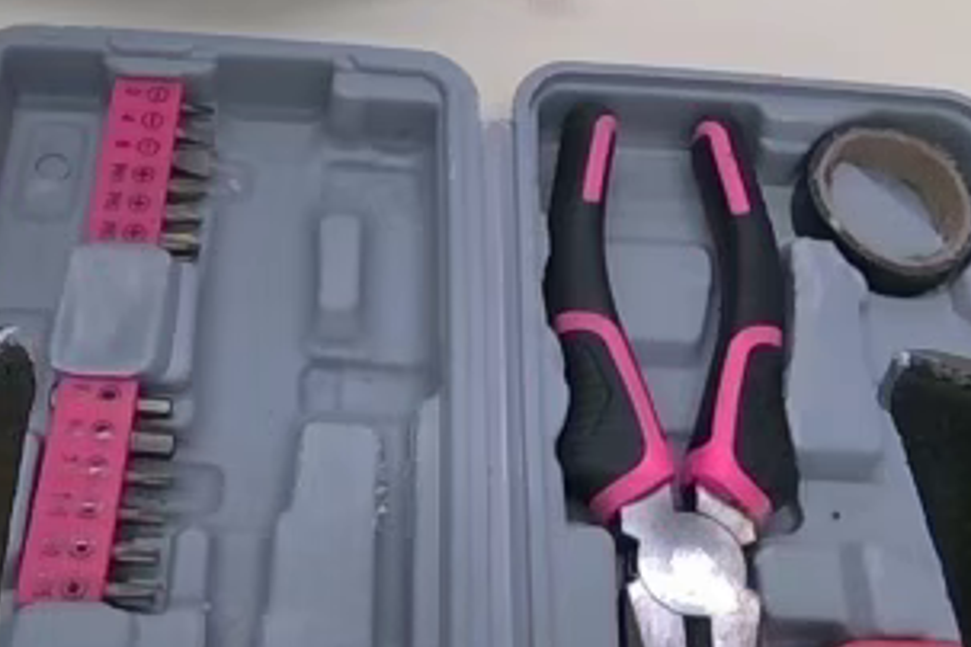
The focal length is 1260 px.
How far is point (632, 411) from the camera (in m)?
0.254
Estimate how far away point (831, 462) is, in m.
0.259
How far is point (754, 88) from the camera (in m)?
0.298
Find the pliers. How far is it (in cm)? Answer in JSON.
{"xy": [687, 530], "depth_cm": 24.5}
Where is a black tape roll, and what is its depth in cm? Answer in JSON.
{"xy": [860, 145], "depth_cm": 29.8}
